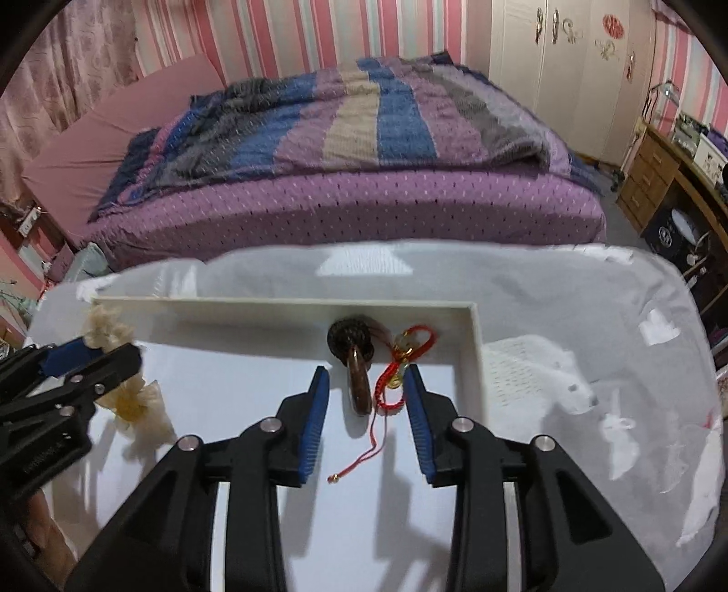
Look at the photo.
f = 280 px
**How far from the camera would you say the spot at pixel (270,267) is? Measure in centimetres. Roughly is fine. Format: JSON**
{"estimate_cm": 21}

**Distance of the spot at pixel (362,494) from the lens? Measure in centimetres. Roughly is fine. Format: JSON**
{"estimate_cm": 13}

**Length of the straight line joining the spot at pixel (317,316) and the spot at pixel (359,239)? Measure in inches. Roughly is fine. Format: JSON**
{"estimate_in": 26}

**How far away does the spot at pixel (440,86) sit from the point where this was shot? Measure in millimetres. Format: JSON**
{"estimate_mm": 1075}

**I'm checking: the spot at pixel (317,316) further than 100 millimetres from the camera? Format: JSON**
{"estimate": true}

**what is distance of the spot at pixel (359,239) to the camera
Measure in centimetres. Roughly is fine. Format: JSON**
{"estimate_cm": 80}

